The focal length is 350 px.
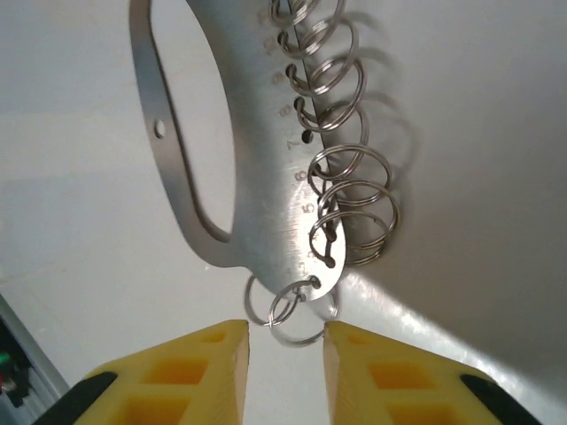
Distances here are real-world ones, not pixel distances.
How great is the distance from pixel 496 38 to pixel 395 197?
0.044 metres

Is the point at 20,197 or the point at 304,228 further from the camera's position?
the point at 20,197

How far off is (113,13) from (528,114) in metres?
0.162

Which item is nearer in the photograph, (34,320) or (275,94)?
(275,94)

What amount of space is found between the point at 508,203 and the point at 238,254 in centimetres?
9.2

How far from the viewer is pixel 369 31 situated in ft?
0.303

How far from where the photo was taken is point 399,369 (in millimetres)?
72

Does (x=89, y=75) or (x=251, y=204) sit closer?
(x=251, y=204)

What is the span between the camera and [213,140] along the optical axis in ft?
0.434

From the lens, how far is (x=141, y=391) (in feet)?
0.194

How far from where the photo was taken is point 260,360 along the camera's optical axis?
0.143 m

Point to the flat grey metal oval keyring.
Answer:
[267,213]

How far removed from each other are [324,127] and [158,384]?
7.8 centimetres

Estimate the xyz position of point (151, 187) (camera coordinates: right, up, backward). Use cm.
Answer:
(-6.1, 1.2, -16.1)

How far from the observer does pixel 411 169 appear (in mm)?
94

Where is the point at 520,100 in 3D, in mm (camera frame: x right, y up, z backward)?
(53, 25, -77)

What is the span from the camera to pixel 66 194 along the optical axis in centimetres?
21.2

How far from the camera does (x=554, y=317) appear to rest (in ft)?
0.269
